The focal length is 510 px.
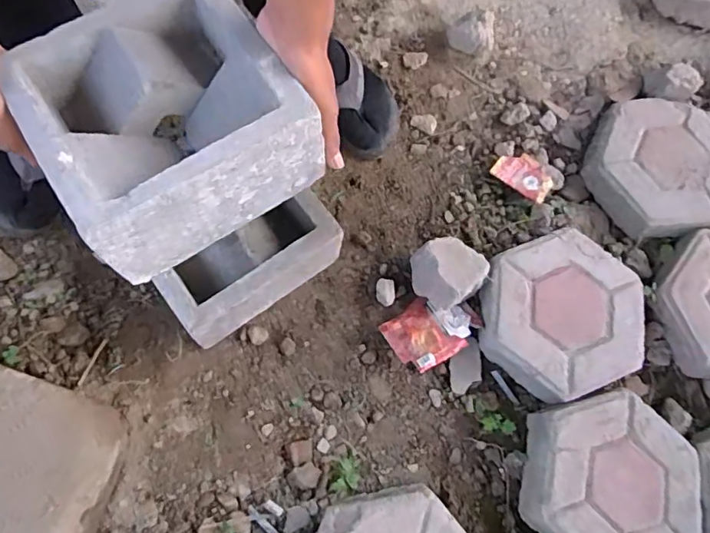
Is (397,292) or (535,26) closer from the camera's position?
(397,292)

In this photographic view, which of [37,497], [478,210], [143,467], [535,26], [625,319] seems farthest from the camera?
[535,26]

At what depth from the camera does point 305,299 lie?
660 mm

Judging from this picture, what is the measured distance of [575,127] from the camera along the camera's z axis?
2.584ft

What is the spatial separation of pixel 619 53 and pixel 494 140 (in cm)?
25.9

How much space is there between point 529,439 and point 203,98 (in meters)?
0.529

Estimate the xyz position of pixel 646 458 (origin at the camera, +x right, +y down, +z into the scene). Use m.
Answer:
(0.347, 0.229, 0.611)

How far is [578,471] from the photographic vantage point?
588 mm

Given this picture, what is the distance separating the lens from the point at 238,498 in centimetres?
58.0

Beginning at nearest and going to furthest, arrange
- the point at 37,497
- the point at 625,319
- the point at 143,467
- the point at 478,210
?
the point at 37,497, the point at 143,467, the point at 625,319, the point at 478,210

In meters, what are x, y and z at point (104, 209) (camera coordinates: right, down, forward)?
(-0.180, -0.041, 0.370)

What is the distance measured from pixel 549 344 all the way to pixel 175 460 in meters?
0.461

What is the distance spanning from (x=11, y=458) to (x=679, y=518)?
0.718 metres

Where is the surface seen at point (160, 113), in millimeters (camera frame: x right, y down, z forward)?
(-166, -130, 436)

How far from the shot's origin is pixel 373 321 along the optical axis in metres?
0.663

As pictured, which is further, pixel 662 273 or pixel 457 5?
pixel 457 5

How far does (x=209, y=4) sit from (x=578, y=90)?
59.1 centimetres

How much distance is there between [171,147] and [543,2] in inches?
26.85

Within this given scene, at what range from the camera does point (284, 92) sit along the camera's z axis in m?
0.409

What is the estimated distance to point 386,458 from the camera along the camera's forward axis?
0.617 m

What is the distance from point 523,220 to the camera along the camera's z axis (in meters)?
0.735

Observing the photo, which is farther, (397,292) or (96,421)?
(397,292)

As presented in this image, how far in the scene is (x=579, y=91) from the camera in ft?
2.618
